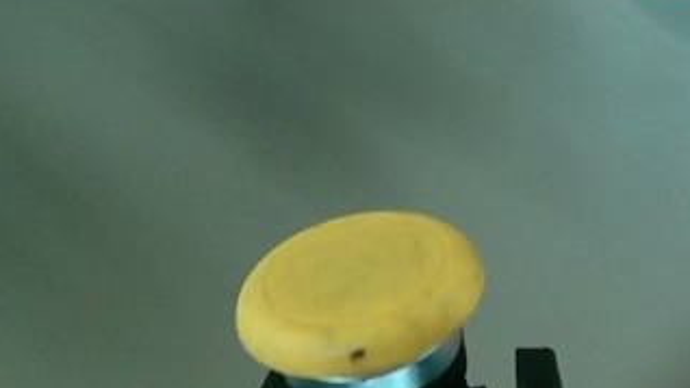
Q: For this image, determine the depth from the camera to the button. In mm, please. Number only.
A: 132
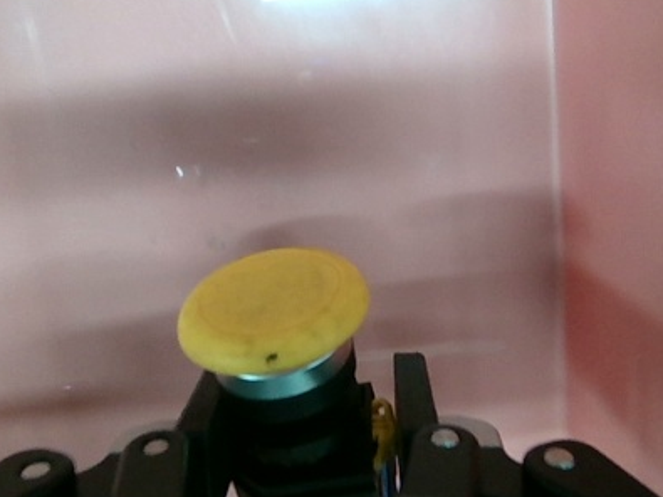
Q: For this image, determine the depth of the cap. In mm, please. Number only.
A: 136
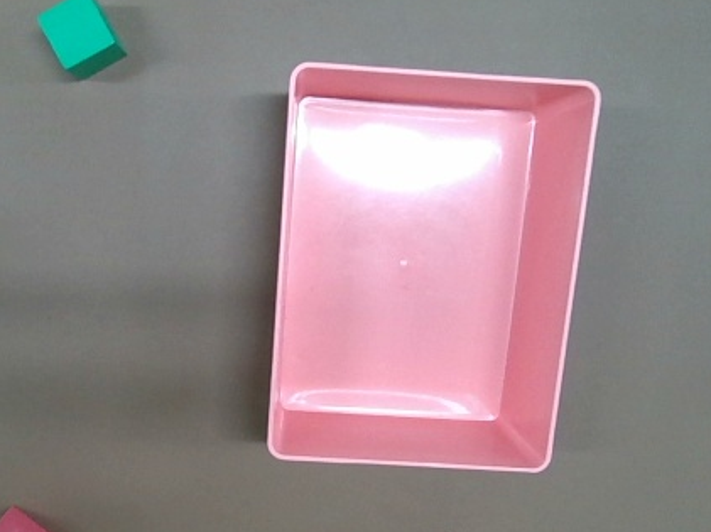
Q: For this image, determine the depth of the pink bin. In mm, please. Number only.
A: 541
